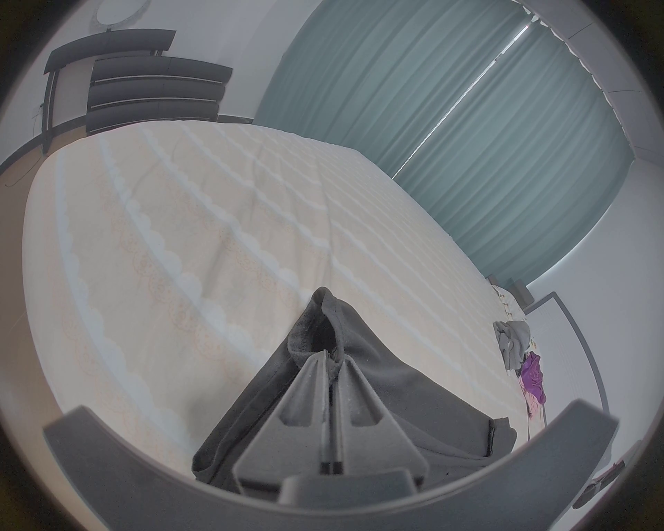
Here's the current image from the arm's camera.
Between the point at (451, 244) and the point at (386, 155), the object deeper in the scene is the point at (386, 155).
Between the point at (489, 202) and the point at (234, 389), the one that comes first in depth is the point at (234, 389).
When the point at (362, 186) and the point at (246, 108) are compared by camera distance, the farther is the point at (246, 108).
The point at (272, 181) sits 28 centimetres from the camera.
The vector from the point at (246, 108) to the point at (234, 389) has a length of 261 centimetres.
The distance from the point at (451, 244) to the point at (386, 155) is 99 centimetres.
